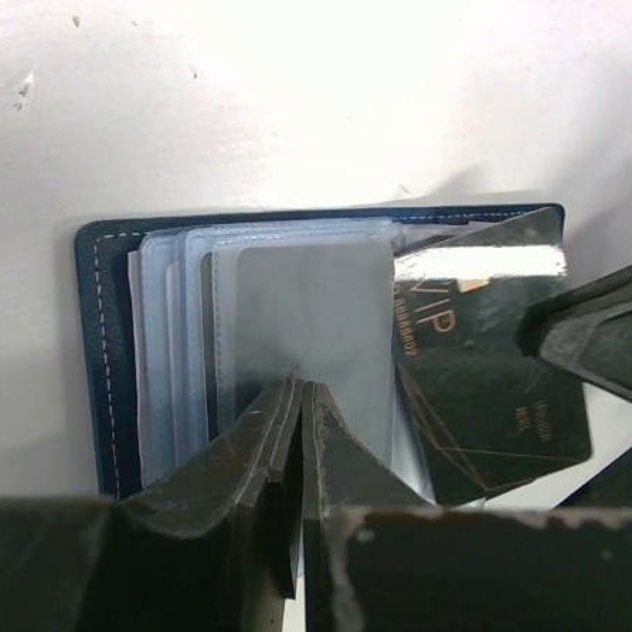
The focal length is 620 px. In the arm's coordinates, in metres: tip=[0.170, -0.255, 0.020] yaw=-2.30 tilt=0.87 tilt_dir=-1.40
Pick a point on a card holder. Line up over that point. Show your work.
Card holder: at (109, 238)
Where the gripper would land: (265, 373)
Offset right in the picture ≈ -0.039 m
Offset up in the picture ≈ 0.038 m
Picture right, in the arm's axes = (cos(yaw), sin(yaw)) = (cos(-2.30), sin(-2.30)) = (-0.666, -0.746)
Picture up, in the arm's axes = (-sin(yaw), cos(yaw)) = (0.746, -0.666)
Move = offset right * picture right + offset up * picture up = -0.039 * (-0.666, -0.746) + 0.038 * (0.746, -0.666) = (0.054, 0.004) m
Goal = tip + move = (0.170, -0.255) + (0.054, 0.004) = (0.224, -0.251) m
Distance to move = sqrt(0.054^2 + 0.004^2) = 0.054 m
Lined up before the move (within 0.02 m)? 0.054 >= 0.02, so no
